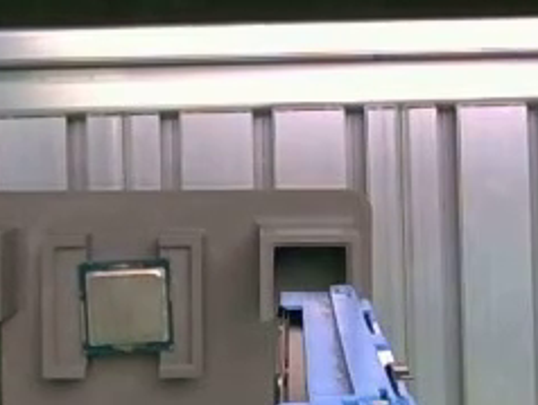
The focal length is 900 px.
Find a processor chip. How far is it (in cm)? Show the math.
Location: (123, 293)
Edges: (123, 263), (128, 351)
Span in the image = sqrt((128 - 123)**2 + (351 - 263)**2) = 88 px
Actual span ~ 3.5 cm
Depth = focal length * actual span / span in the image = 900 * 3.5 / 88 = 35.8 cm
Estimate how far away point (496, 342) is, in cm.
38.7
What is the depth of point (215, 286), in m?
0.37
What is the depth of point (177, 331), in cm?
36.4
